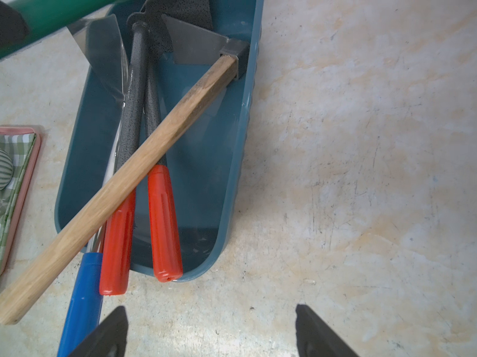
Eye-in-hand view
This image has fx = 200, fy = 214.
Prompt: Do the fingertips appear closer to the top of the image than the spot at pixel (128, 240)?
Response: No.

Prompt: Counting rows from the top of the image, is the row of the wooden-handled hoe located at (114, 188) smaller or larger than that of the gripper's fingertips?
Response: Smaller.

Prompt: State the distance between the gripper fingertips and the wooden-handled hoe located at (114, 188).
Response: About 0.140 metres.

